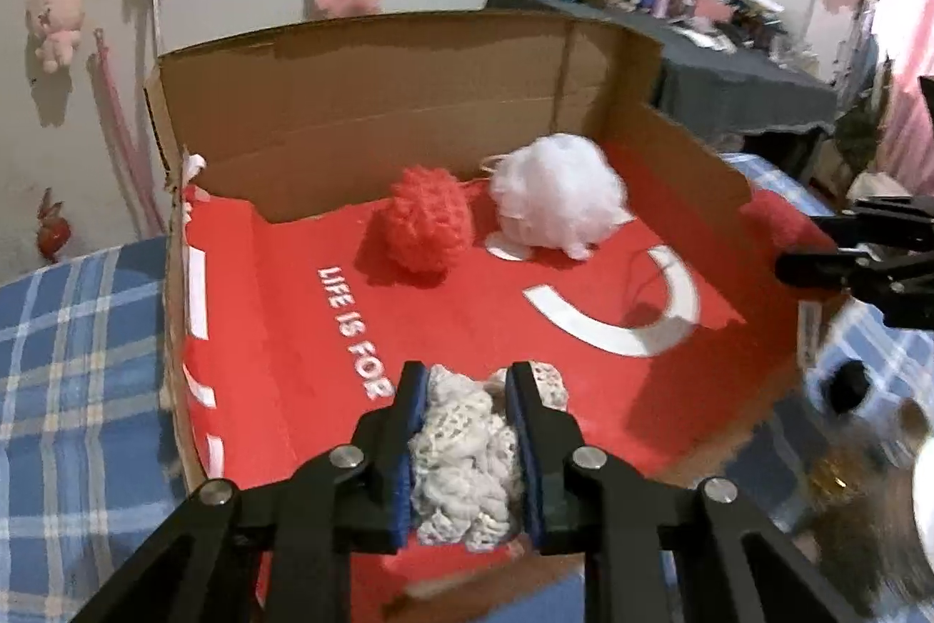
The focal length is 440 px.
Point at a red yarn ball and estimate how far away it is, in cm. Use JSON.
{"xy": [427, 218], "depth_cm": 23.0}
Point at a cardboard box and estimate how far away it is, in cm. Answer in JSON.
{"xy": [308, 118], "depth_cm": 25.0}
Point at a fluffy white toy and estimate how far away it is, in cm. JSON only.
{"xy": [558, 196], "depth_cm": 26.1}
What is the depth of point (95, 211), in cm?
95.0
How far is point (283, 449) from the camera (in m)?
0.164
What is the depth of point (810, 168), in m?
1.360
